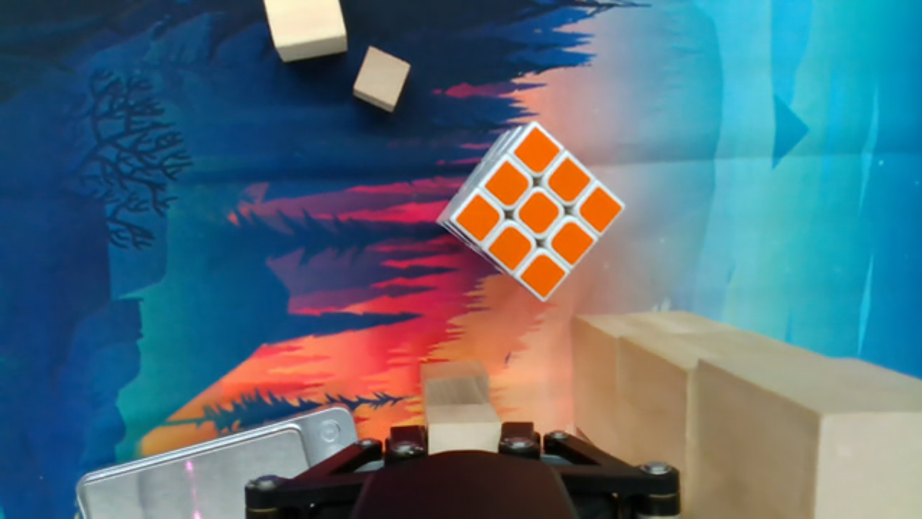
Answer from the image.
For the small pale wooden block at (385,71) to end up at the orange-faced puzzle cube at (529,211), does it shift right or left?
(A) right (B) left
(A) right
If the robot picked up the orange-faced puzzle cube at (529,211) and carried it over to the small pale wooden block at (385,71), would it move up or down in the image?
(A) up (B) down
(A) up
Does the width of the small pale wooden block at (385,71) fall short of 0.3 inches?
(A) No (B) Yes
(A) No
